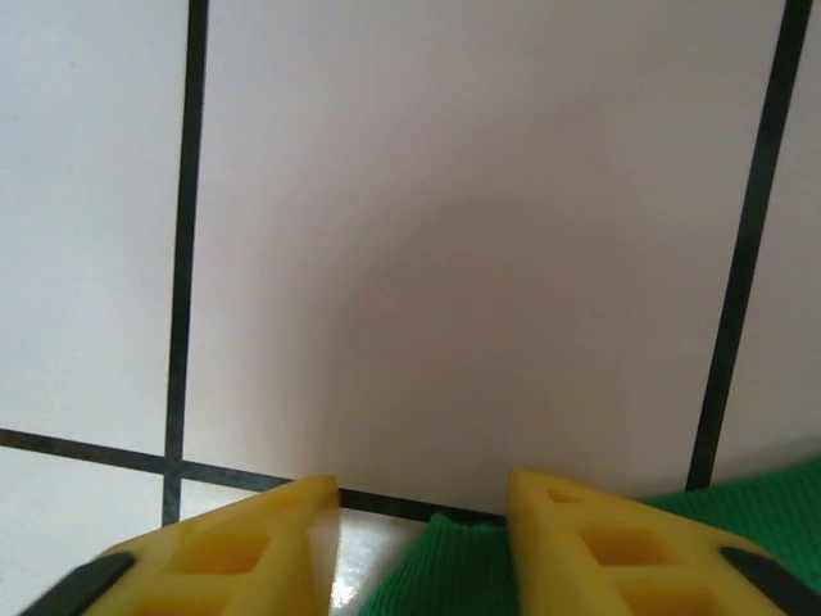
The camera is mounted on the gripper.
how far is the hand from the green cloth at pixel (454, 571) at the finger tips
Approx. 14 millimeters.
